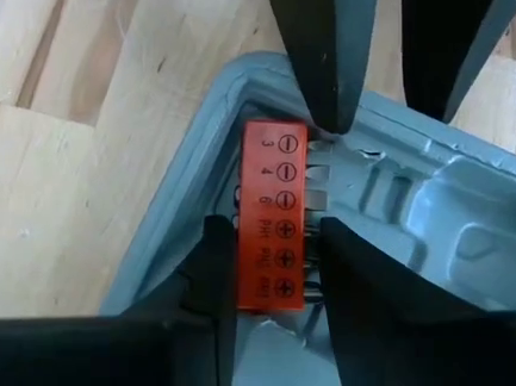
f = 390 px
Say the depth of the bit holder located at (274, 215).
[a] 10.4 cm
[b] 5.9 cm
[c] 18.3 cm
a
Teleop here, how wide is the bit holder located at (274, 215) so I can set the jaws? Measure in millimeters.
18 mm.
